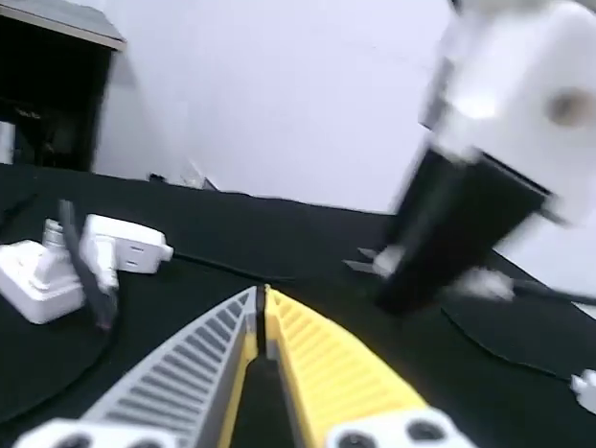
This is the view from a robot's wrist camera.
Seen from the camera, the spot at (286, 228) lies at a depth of 465 mm.
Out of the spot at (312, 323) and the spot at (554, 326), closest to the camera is the spot at (312, 323).
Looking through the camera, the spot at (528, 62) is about 106 mm away.
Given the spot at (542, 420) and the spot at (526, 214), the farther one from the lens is the spot at (542, 420).
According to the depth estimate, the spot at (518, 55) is 108 mm from the camera.
